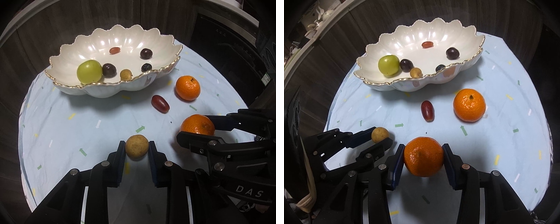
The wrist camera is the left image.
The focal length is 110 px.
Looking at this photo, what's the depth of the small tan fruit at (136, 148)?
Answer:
Approximately 104 millimetres.
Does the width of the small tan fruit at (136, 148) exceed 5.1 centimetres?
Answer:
No.
